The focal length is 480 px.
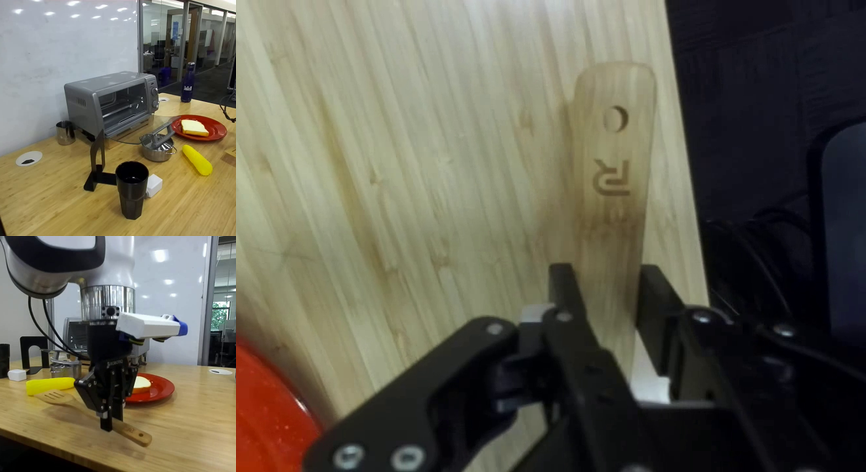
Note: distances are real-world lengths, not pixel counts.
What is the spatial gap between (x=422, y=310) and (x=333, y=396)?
61 mm

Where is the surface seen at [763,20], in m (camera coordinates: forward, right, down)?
(1.008, 0.429, -0.438)

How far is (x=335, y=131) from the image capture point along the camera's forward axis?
0.178 m

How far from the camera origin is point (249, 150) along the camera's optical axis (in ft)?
0.584

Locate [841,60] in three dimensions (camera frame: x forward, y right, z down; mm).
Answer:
(1042, 601, -364)

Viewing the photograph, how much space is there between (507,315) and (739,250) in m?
0.271

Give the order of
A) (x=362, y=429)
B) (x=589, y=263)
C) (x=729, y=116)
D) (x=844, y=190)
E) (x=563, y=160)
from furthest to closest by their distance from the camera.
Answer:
1. (x=729, y=116)
2. (x=844, y=190)
3. (x=563, y=160)
4. (x=589, y=263)
5. (x=362, y=429)

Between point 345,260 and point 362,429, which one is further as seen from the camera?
point 345,260

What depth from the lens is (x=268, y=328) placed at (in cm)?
20.0

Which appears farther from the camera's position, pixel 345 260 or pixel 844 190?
pixel 844 190

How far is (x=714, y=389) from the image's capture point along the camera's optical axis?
0.100m

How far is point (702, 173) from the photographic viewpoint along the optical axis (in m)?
1.092

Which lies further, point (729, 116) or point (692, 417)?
point (729, 116)

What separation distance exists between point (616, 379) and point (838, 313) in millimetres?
287

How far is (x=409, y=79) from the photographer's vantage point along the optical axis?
17.5cm

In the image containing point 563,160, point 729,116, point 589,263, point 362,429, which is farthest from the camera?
point 729,116

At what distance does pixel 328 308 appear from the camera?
0.652 ft

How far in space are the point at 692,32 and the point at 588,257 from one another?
0.982 m

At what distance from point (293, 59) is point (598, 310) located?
0.466 ft

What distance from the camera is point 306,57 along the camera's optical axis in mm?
170

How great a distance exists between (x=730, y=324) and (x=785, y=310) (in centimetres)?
27.4

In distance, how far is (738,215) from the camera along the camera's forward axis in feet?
3.698

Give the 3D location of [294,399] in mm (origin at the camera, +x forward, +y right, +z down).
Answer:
(185, -102, 65)
